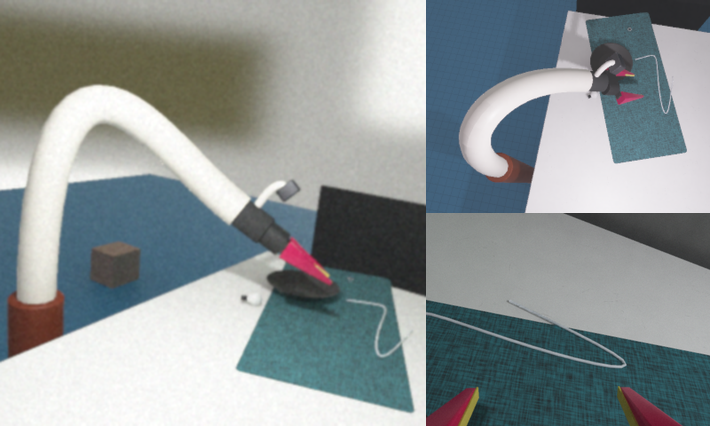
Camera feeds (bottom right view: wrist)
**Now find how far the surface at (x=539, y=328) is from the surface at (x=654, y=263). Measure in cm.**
24.4 cm.

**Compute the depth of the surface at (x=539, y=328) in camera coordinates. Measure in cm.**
29.5 cm.

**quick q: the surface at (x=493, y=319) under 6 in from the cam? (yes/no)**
No.

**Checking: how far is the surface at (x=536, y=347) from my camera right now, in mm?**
273 mm.

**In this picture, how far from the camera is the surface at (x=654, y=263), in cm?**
45.1 cm.

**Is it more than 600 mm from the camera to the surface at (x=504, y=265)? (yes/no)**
No.

